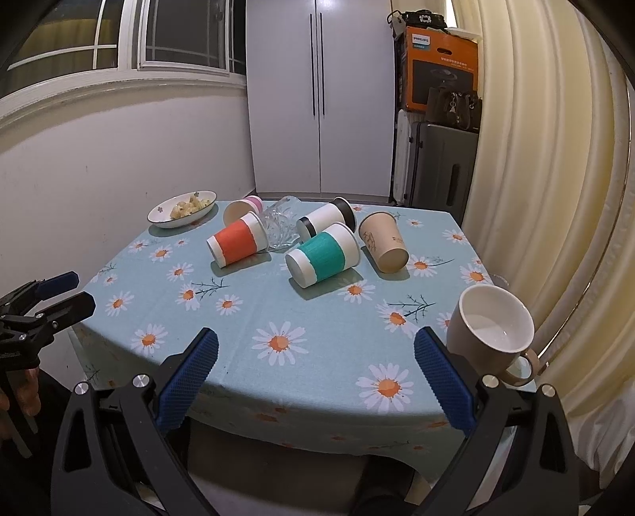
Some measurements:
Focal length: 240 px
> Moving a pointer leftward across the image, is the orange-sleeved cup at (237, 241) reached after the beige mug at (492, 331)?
yes
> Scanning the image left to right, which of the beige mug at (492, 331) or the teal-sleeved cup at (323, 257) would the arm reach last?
the beige mug
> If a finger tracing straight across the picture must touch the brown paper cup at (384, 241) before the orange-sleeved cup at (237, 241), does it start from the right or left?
right
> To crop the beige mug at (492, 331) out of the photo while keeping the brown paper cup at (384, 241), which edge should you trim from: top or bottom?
bottom
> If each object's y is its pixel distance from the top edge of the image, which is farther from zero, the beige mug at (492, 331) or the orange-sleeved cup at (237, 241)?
the beige mug
